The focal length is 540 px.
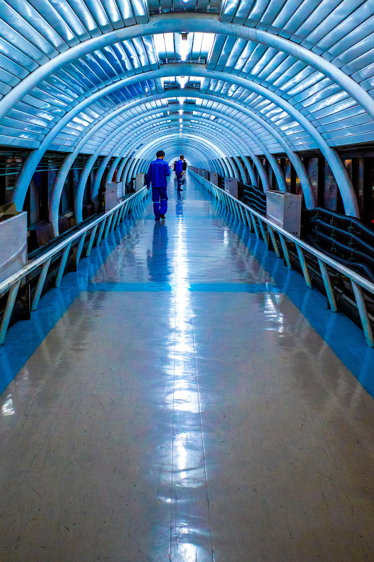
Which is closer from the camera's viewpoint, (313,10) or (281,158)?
(313,10)

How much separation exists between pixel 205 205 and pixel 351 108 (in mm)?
14825

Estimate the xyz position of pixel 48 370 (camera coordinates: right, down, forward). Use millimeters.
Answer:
(-1115, 717, 4336)

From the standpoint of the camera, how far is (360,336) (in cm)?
531

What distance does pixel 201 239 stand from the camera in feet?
40.4

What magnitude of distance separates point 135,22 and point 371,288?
5.46 m

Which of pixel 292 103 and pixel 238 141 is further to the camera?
pixel 238 141

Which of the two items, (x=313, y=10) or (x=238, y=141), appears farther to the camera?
(x=238, y=141)

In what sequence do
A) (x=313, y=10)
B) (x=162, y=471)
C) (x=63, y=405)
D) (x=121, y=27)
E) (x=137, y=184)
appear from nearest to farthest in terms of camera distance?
(x=162, y=471), (x=63, y=405), (x=313, y=10), (x=121, y=27), (x=137, y=184)

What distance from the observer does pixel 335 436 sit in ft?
11.0

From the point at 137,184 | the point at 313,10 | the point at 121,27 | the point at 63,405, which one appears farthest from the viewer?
the point at 137,184

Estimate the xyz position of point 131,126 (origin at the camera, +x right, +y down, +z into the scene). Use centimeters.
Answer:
(-210, -577, 1985)

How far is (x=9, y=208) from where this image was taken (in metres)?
6.28

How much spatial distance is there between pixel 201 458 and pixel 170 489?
339mm

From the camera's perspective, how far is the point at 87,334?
5.29 meters

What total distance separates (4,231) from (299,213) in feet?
17.7

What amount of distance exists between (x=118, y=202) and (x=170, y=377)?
12.1 m

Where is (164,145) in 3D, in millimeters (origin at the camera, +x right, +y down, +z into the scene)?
(-1852, -11268, 44037)

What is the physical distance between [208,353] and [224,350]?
0.17 metres

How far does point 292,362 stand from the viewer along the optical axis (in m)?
4.56

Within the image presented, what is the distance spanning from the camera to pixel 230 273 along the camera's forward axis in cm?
841

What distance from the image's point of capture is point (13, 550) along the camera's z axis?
91.1 inches

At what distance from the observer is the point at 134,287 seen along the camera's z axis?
7.33 metres
